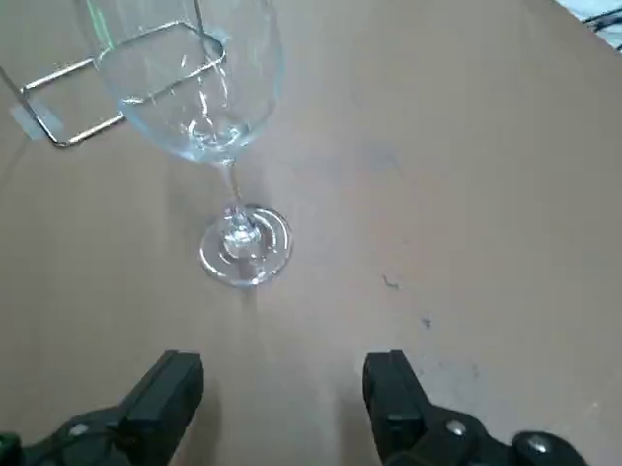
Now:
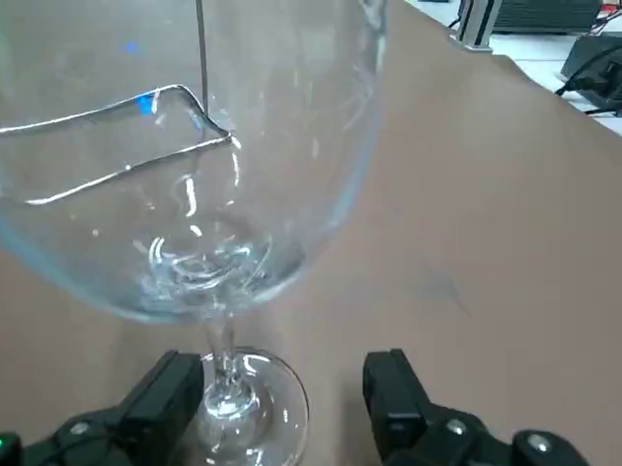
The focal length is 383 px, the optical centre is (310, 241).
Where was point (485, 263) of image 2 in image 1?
[421, 141]
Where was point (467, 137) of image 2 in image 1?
[429, 37]
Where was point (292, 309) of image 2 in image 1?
[279, 181]
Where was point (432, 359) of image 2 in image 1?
[372, 205]
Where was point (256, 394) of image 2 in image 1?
[258, 228]
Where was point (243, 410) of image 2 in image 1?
[251, 236]
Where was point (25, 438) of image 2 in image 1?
[128, 258]
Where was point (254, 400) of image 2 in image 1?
[257, 231]
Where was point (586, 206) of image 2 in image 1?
[515, 92]
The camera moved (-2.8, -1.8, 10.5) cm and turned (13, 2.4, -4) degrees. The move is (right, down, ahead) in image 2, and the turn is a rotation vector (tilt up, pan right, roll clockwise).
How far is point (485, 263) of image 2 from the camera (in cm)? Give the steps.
Match in image 1: (421, 141)
Lens distortion: small
With the camera's turn undone = (421, 141) rotated by (-13, -2.4, 4) degrees = (404, 238)
Parallax in x = 404 − 485 = -81 px
Pixels from centre = 404 − 310 = 94 px
Depth = (focal length × move right − pixels from centre × move ahead) ÷ parallax = (383 × (-2.8) − 94 × 10.5) ÷ (-81) = (-1072.4 − 987) ÷ (-81) = -2059.4 ÷ (-81) = 25.4 cm
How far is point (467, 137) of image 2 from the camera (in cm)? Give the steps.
Match in image 1: (429, 37)
Lens distortion: small
With the camera's turn undone = (429, 37) rotated by (-13, -2.4, 4) degrees = (412, 147)
Parallax in x = 412 − 467 = -55 px
Pixels from centre = 412 − 310 = 102 px
Depth = (focal length × move right − pixels from centre × move ahead) ÷ parallax = (383 × (-2.8) − 102 × 10.5) ÷ (-55) = (-1072.4 − 1071) ÷ (-55) = -2143.4 ÷ (-55) = 39.0 cm
